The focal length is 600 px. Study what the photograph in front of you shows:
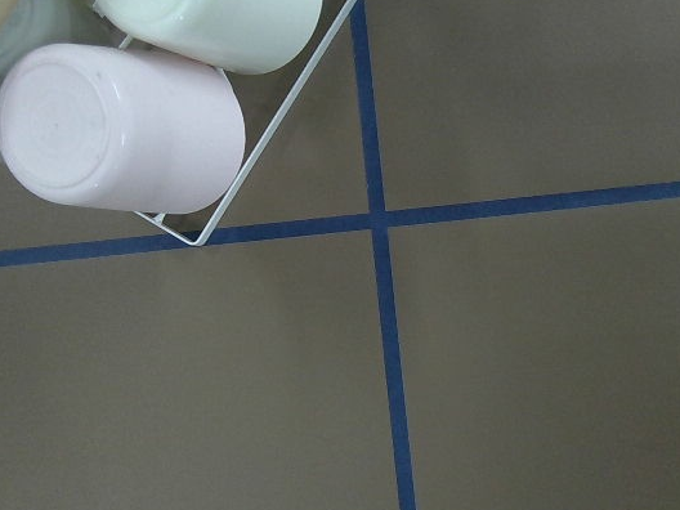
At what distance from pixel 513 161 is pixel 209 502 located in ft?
0.928

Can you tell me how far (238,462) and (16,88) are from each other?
0.250 m

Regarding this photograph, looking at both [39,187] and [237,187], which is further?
[237,187]

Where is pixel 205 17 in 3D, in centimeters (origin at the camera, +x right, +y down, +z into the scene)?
(-5.1, -9.0, 22.7)

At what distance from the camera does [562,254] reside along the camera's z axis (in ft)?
1.203

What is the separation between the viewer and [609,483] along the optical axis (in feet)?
1.189

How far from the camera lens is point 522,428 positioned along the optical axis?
1.199 ft

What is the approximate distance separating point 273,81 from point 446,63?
0.108 metres

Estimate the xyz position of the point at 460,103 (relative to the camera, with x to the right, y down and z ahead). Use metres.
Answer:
(0.075, -0.094, 0.371)

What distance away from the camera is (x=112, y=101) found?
0.696 ft

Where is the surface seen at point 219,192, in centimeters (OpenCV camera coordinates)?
(-5.7, -2.9, 28.3)

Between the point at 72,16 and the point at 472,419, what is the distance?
300 mm

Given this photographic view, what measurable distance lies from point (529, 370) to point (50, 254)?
0.307 m

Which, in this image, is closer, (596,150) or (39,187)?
(39,187)

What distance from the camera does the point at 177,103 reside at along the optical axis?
0.239 metres

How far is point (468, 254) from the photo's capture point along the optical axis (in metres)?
0.369

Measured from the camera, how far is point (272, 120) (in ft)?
1.216

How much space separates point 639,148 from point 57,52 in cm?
32.3

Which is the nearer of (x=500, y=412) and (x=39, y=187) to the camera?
(x=39, y=187)

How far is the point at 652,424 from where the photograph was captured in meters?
0.362

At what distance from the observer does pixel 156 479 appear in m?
0.374
